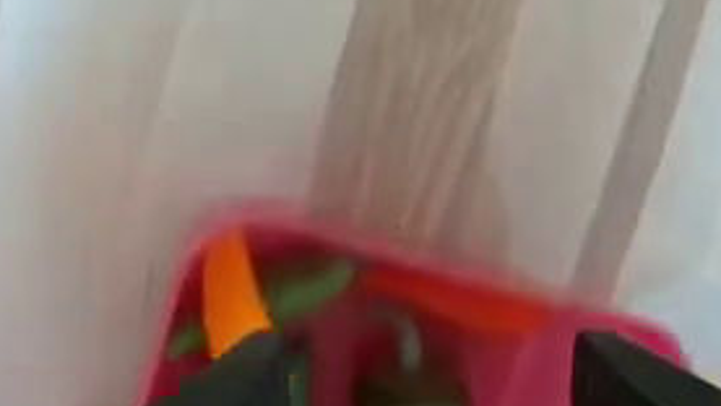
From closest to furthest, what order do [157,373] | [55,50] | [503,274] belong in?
[55,50]
[157,373]
[503,274]

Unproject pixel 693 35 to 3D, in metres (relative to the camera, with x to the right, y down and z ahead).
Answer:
(0.101, -0.051, 0.258)

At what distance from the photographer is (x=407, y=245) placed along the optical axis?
0.25 meters

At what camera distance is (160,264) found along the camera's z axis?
23.2 cm

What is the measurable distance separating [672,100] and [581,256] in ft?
0.18

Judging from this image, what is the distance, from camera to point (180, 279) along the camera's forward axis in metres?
0.23

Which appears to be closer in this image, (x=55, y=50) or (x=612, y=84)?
(x=55, y=50)

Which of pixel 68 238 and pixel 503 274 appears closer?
pixel 68 238

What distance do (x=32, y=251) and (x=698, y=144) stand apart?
201 mm

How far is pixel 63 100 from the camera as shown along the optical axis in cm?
21.8

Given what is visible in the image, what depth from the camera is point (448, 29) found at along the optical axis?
23.9 centimetres

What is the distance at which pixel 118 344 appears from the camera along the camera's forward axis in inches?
9.18

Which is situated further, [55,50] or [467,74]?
[467,74]

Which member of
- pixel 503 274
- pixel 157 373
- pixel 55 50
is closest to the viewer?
pixel 55 50

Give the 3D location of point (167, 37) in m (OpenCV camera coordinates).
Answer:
(-0.050, -0.043, 0.221)

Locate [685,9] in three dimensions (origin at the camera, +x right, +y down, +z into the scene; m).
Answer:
(0.098, -0.058, 0.256)

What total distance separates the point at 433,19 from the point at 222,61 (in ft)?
0.20

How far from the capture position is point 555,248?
0.26 metres

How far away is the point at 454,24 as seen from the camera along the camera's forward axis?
239 mm

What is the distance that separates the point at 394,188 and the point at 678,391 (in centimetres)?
16.2

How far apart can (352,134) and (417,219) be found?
0.106 ft

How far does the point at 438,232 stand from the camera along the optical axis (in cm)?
25.0

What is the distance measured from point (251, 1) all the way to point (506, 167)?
0.09 metres
